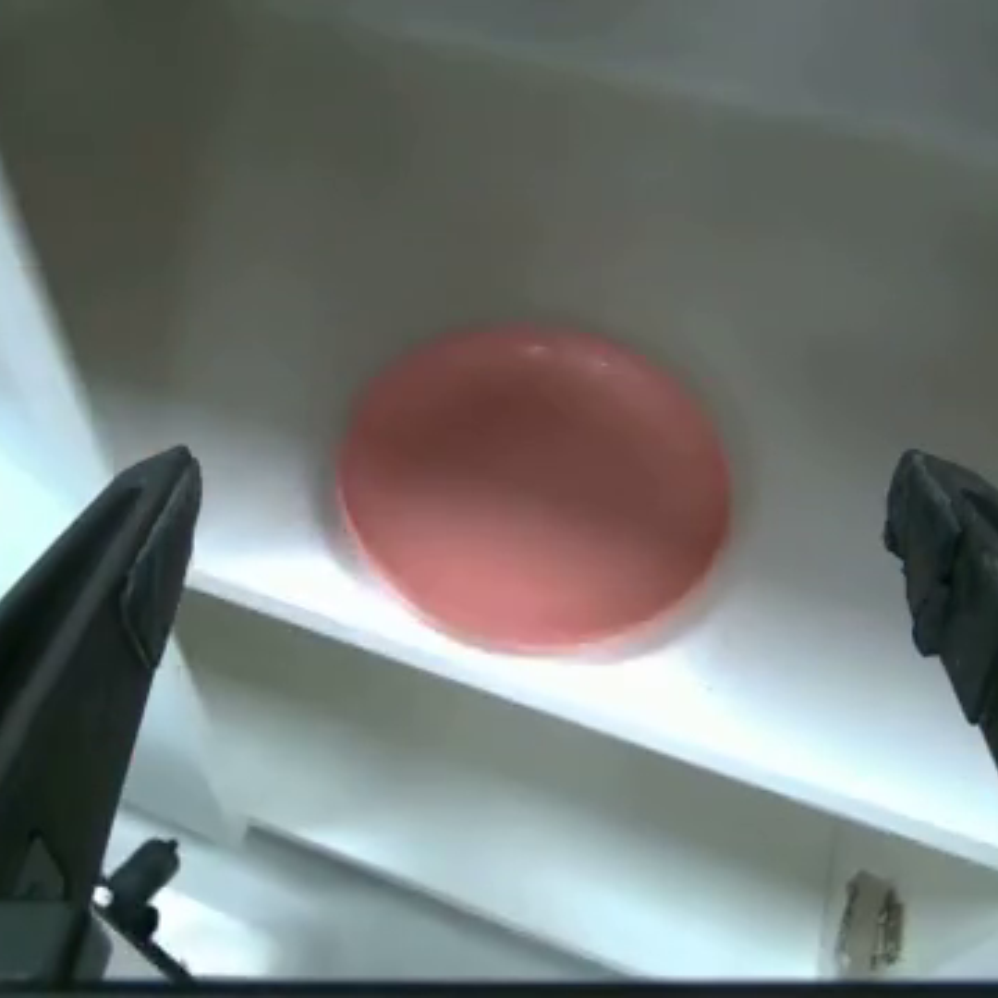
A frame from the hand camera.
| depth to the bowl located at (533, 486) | 37 centimetres. |
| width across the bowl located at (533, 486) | 16 centimetres. |
